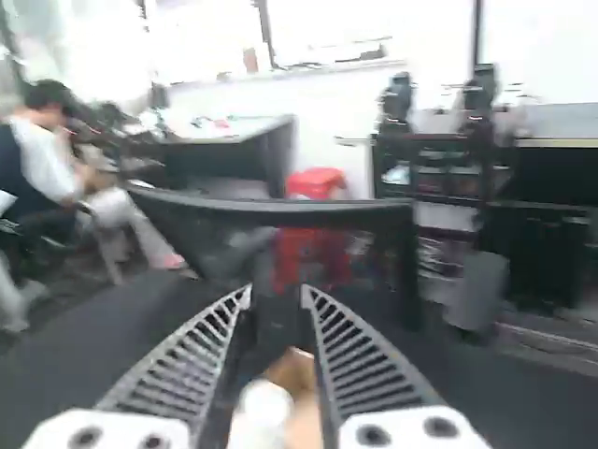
Prompt: Quick one: depth of point (170, 137)? Report lengths in cm. Round it. Leave out the unit.
Response: 216

Prompt: Distance from point (274, 307) to point (522, 16)? Report lengths in cm. Round it. Leave out the unit.
Response: 149

Prompt: Quick sanity check: point (274, 307) more than 100 cm out from the camera?
Response: No

Prompt: Distance of point (262, 27) from camera < 400 cm?
Response: Yes

Prompt: For point (198, 158) and point (91, 334), how much farther from the camera is the first? Report lengths in cm. Round it. Leave out the unit.
Response: 175

Prompt: Point (522, 16) further away than point (310, 39)?
Response: No

